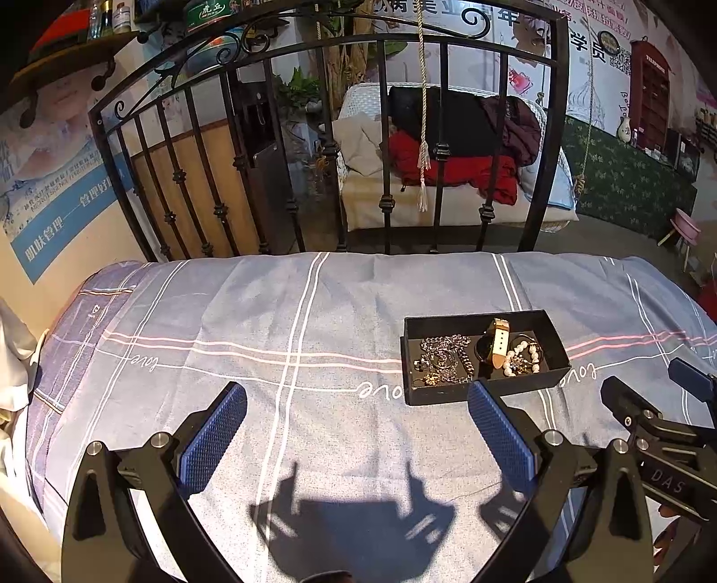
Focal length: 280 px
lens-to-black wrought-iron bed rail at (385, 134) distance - 18.2 in
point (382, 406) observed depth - 11.1 in
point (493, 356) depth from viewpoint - 10.4 in
